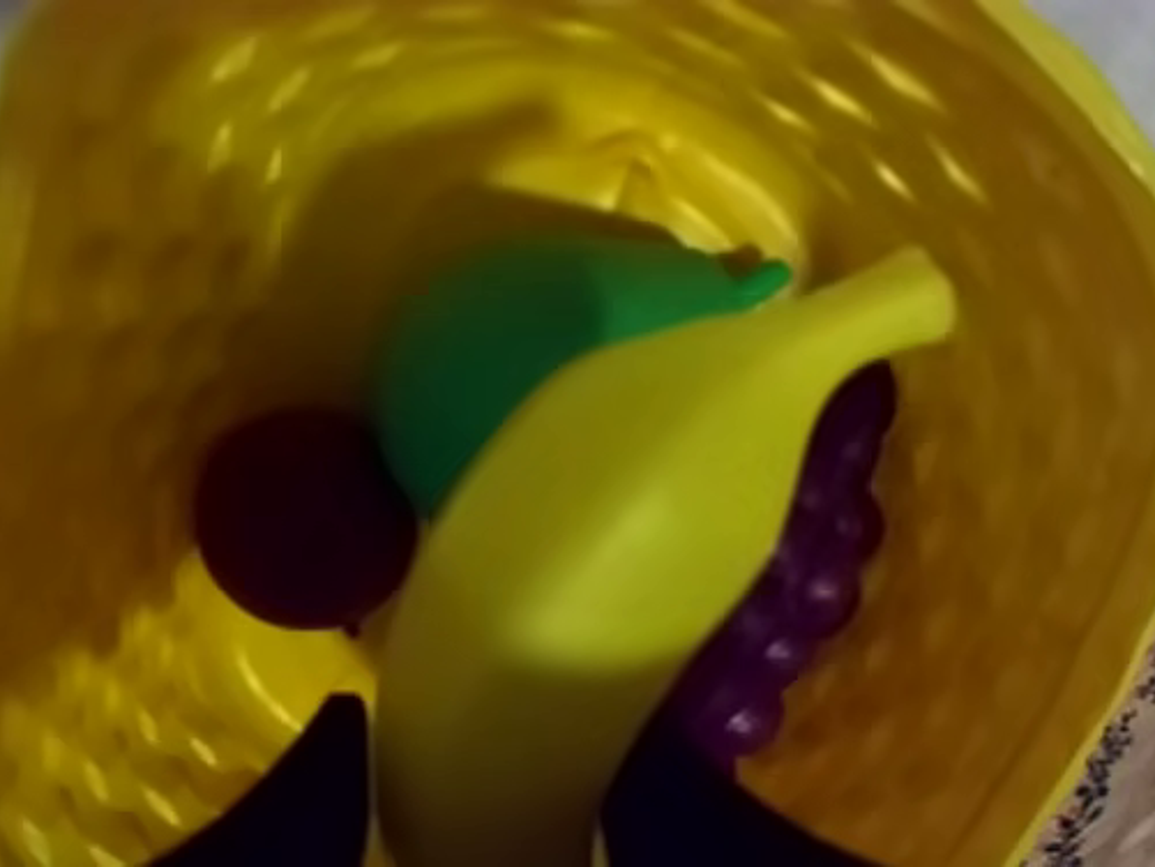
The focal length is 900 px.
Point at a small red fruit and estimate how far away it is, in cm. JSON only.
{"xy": [300, 517], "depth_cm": 17.9}
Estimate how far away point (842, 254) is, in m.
0.185
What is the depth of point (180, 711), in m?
0.194
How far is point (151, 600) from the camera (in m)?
0.182
